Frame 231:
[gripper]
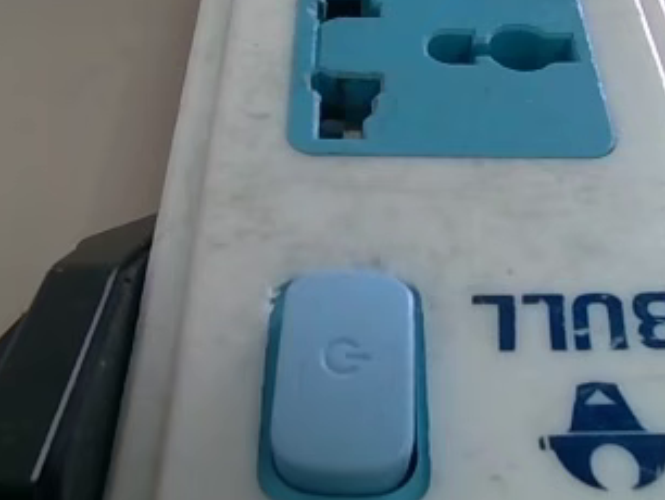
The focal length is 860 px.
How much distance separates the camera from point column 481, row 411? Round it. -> 7 cm
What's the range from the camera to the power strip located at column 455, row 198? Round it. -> 8 cm
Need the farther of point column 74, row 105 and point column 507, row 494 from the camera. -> point column 74, row 105
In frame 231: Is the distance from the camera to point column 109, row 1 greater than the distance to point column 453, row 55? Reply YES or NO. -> YES
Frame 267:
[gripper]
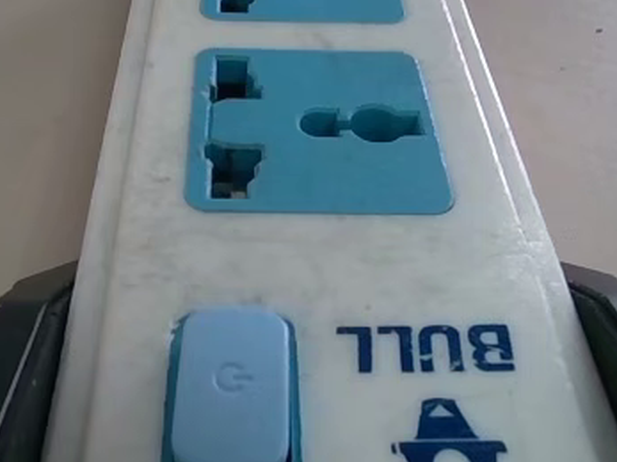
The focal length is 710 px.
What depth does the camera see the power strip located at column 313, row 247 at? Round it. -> 8 cm
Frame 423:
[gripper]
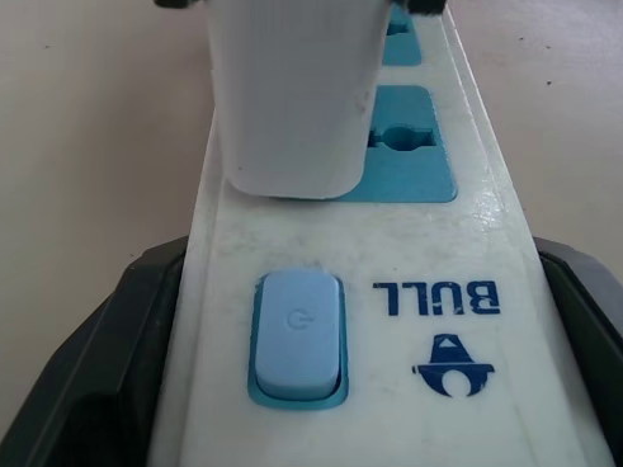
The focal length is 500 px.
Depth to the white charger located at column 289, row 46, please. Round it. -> 6 cm
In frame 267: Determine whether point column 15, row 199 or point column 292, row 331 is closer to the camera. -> point column 292, row 331
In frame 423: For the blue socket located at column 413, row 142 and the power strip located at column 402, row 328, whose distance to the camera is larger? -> the blue socket
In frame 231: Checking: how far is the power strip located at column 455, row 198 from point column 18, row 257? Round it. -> 6 cm
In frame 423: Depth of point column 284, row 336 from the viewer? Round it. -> 7 cm
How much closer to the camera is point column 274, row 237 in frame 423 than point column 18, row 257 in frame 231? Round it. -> 3 cm
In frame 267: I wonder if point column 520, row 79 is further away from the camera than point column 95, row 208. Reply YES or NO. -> YES
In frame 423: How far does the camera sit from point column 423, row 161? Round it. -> 10 cm
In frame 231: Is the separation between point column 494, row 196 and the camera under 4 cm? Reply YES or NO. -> NO
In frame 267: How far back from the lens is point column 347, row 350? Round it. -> 7 cm
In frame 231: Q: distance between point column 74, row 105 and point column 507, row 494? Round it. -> 9 cm
